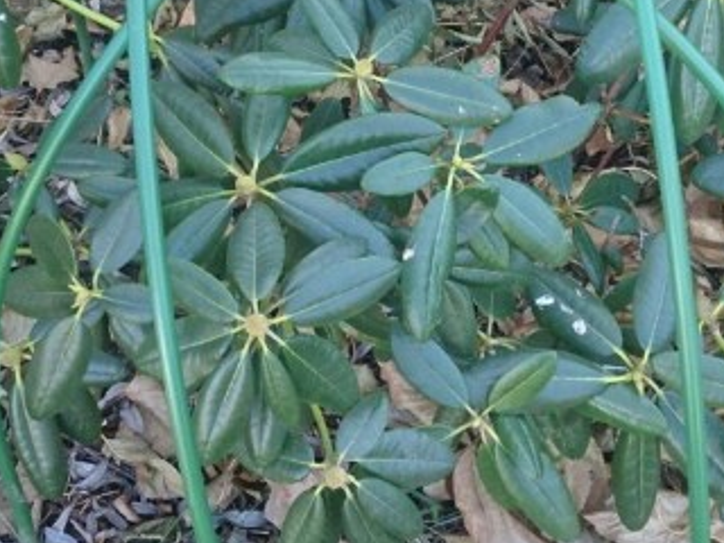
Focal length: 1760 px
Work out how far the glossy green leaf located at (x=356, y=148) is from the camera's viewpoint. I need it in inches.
About 45.4 in
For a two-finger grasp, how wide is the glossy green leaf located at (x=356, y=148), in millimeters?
About 35 mm
